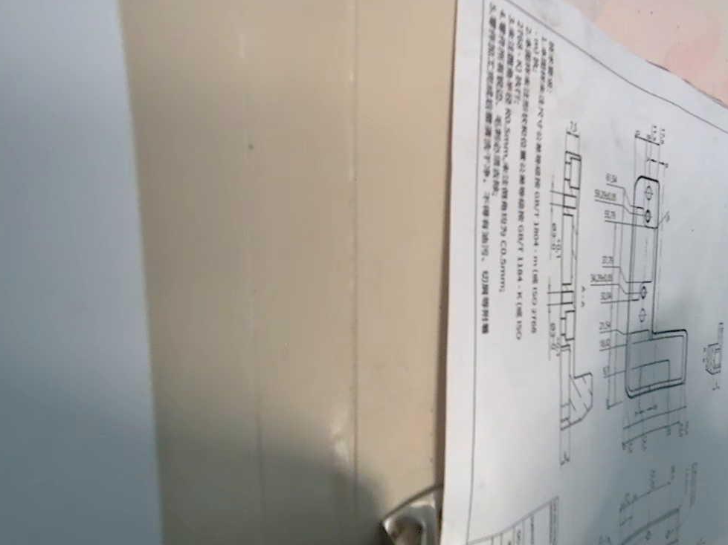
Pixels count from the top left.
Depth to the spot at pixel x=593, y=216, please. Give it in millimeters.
About 143 millimeters.
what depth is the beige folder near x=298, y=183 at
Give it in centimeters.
Close to 8.2 centimeters.
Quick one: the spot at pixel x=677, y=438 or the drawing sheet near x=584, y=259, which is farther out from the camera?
I think the spot at pixel x=677, y=438.
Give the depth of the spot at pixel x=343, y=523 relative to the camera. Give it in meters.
I'd say 0.087 meters.
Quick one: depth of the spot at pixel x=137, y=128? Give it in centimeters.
6.7 centimeters or so.
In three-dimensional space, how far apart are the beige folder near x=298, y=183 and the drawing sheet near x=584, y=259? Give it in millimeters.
It comes to 97 millimeters.
